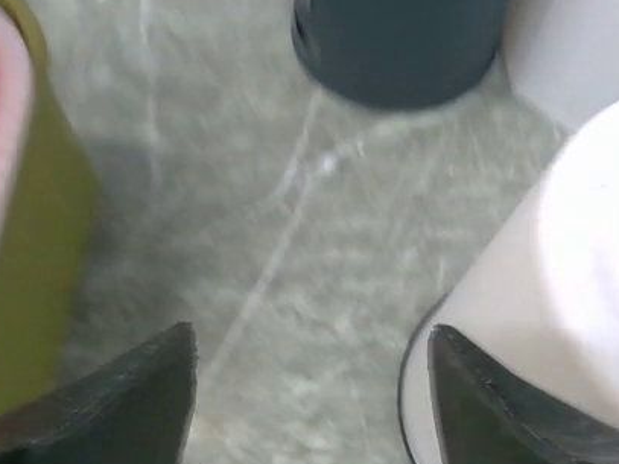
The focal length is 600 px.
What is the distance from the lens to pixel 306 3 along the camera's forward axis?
0.49m

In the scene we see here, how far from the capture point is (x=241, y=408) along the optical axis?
1.361ft

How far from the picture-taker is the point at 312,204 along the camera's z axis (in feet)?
1.59

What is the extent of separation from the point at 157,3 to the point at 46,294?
321 mm

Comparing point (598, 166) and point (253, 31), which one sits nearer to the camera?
point (598, 166)

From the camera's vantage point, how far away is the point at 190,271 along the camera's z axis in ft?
1.51

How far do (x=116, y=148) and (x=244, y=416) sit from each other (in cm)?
24.9

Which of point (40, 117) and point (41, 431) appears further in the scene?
point (40, 117)

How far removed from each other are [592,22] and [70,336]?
0.45 meters

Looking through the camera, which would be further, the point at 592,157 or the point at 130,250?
the point at 130,250

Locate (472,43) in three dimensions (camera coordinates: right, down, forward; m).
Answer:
(0.129, -0.149, 0.477)

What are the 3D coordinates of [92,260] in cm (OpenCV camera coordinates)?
(-16.7, 2.3, 46.6)

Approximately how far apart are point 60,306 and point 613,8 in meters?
0.44

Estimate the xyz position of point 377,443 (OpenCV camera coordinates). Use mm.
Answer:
(47, 146, 403)

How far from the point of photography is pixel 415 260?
462 millimetres

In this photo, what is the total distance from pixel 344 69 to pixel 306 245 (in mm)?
151

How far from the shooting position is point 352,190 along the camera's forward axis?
1.606 ft

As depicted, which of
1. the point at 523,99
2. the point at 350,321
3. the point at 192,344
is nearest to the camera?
the point at 192,344

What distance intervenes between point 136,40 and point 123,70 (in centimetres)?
3.6

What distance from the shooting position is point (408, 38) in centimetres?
45.5

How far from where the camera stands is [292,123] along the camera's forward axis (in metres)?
0.52

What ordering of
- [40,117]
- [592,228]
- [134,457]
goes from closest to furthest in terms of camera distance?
[134,457] < [592,228] < [40,117]

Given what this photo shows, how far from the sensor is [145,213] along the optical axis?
0.48 m
